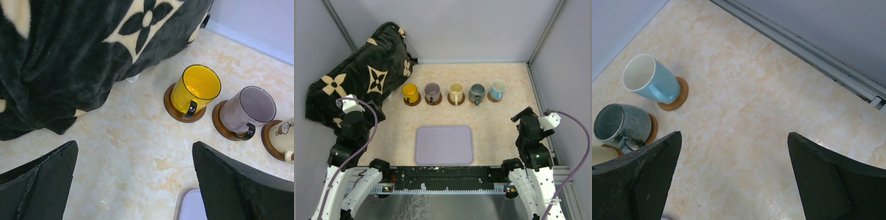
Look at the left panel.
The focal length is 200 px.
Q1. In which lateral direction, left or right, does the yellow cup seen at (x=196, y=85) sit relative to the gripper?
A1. Right.

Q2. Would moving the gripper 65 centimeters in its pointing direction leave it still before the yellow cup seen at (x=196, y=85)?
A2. No.

